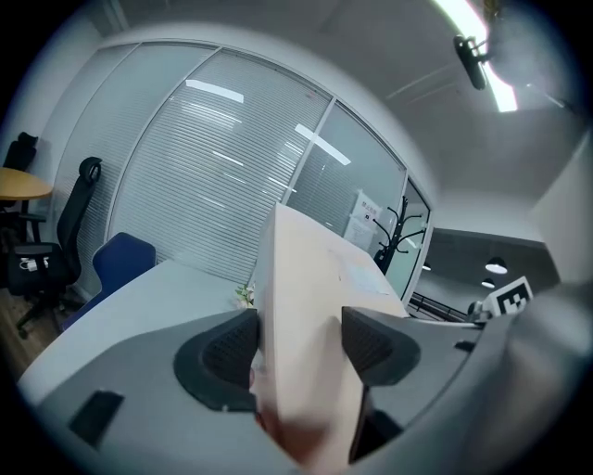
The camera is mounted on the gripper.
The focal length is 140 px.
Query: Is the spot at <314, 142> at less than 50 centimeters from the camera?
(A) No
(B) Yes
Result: A
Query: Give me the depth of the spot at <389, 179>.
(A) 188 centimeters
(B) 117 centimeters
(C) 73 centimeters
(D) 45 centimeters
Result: B
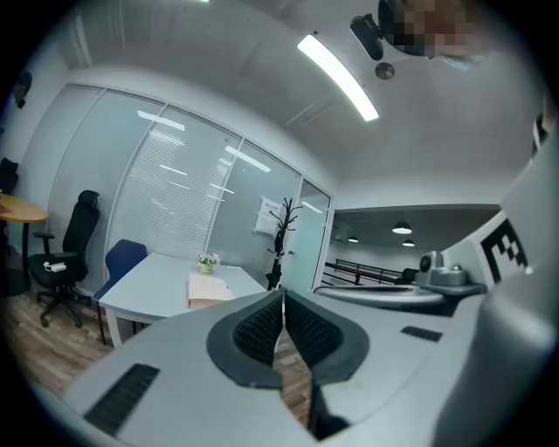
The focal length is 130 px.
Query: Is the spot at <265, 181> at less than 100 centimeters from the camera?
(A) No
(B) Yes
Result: A
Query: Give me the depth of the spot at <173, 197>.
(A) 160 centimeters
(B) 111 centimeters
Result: B
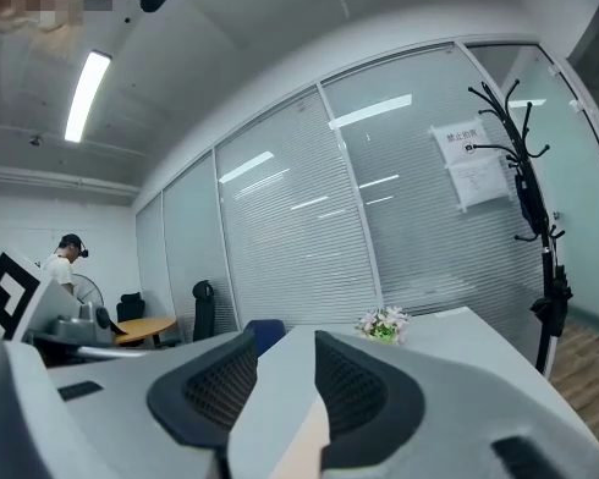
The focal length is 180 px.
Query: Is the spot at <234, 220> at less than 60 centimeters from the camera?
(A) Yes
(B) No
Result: B
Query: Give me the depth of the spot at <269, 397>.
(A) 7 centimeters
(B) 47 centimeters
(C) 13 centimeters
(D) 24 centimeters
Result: B
